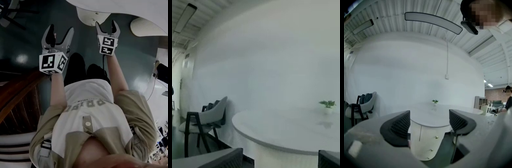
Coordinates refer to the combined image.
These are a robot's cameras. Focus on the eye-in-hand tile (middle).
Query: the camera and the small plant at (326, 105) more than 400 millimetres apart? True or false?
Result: True
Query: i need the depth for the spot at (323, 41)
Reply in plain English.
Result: The distance from the camera to the spot at (323, 41) is 652 millimetres.
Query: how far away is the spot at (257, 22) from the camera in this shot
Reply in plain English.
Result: In this image, the depth of the spot at (257, 22) is roughly 1156 millimetres.
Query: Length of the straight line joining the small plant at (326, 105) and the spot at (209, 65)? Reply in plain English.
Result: The direct distance between the small plant at (326, 105) and the spot at (209, 65) works out to 1820 millimetres.
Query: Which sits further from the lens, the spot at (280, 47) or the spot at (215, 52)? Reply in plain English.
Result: Of the spot at (215, 52) and the spot at (280, 47), the more distant from the viewpoint is the spot at (215, 52).
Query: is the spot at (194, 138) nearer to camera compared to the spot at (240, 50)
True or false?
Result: False
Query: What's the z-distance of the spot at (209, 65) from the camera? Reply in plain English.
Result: The spot at (209, 65) is at a depth of 1712 millimetres.
